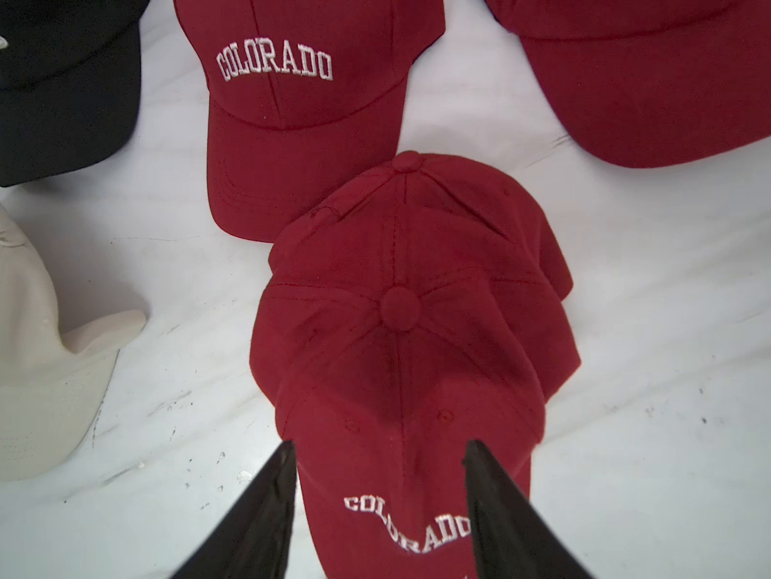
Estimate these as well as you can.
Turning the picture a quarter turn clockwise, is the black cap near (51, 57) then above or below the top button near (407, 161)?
above
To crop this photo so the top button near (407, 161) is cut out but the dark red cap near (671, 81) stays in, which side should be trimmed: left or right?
left
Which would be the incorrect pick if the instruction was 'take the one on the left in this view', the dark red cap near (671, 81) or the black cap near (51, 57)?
the dark red cap
